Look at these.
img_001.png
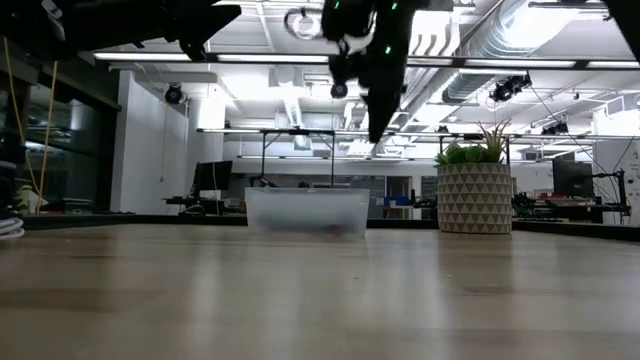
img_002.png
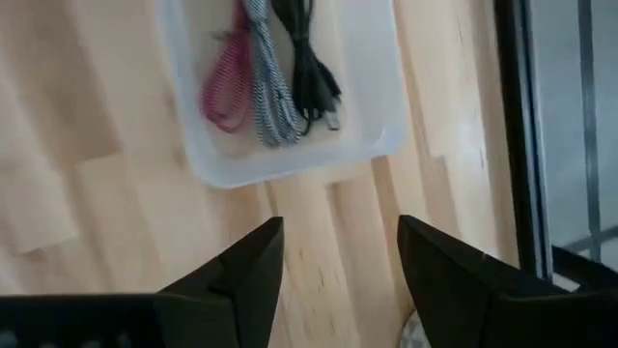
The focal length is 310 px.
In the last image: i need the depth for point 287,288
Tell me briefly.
269mm.
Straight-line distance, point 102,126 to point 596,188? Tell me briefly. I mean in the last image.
Roughly 1844mm.
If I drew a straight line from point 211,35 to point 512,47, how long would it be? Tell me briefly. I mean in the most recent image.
I get 253mm.
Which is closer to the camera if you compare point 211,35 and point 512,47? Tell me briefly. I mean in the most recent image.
Point 211,35 is the nearer one.
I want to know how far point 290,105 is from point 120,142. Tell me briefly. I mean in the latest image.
Around 121mm.
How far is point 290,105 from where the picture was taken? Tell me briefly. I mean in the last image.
It's roughly 232mm from the lens.
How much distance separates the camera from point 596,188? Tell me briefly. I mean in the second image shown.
It's roughly 1397mm from the lens.
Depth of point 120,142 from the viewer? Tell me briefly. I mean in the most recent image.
It's about 215mm away.
